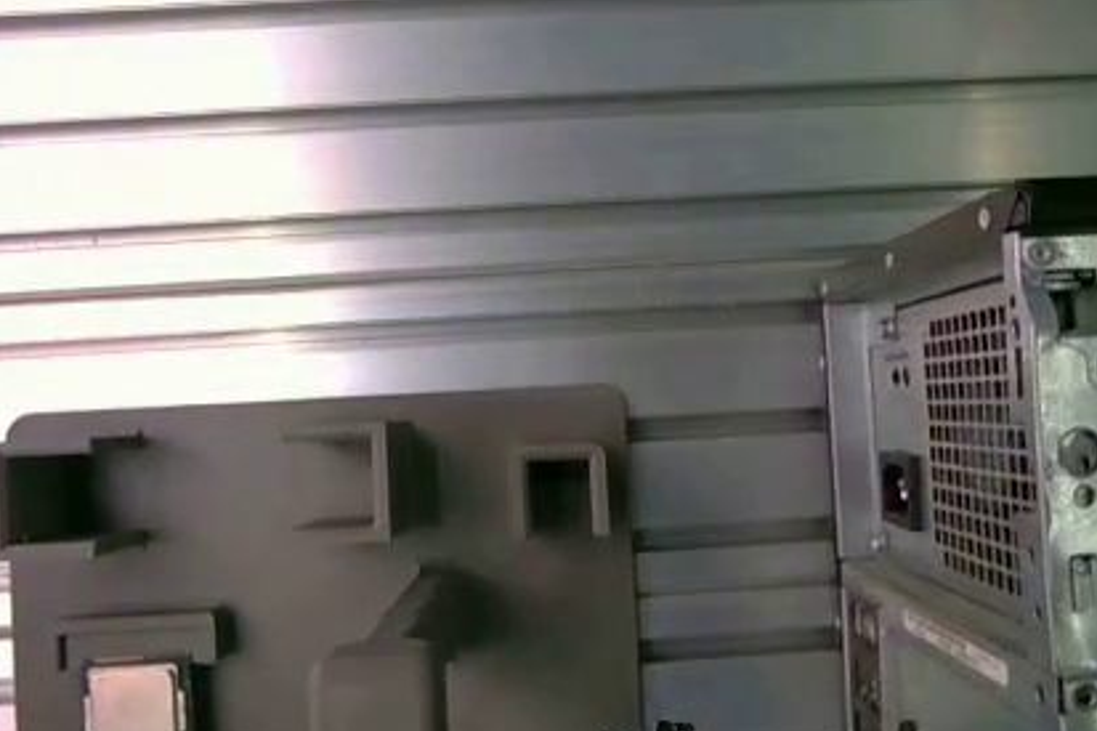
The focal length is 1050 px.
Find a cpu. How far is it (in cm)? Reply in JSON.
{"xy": [142, 716], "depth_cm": 35.4}
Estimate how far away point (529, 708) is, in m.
0.37
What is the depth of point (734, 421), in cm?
38.5
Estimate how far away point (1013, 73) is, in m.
0.39
